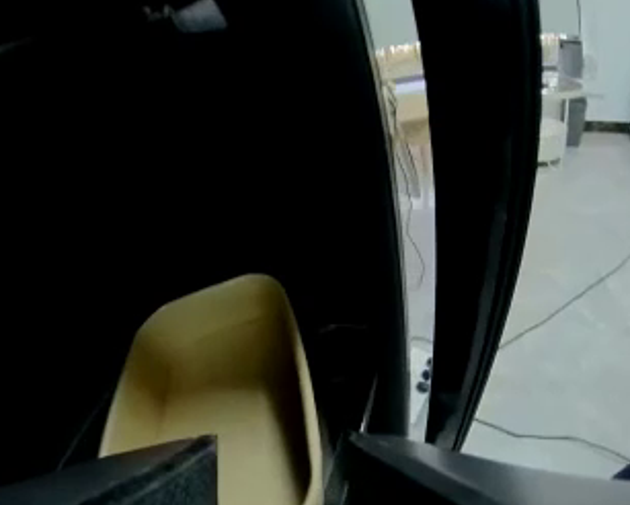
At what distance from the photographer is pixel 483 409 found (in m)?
0.72

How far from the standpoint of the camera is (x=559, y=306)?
0.90 meters

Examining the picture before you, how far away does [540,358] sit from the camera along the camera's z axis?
2.576 feet

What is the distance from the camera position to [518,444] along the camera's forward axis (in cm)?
63.0

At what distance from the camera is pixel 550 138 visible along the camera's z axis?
4.919ft

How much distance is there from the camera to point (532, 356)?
798 mm

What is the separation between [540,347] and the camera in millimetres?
808

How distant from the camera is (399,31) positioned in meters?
1.98
